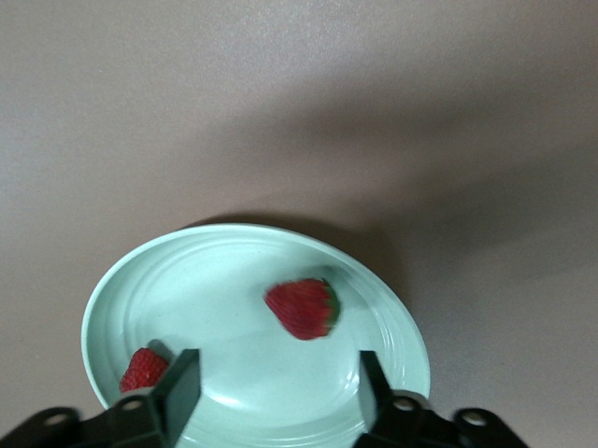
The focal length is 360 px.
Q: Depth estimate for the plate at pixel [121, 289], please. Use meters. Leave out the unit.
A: 0.201
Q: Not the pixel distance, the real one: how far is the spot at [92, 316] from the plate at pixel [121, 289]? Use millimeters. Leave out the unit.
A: 20
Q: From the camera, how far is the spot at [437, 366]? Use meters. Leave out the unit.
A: 0.222
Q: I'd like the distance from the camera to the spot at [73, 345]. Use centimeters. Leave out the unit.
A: 24.4
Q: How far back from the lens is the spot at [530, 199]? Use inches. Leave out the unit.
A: 6.9
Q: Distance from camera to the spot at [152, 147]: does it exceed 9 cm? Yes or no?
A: Yes.
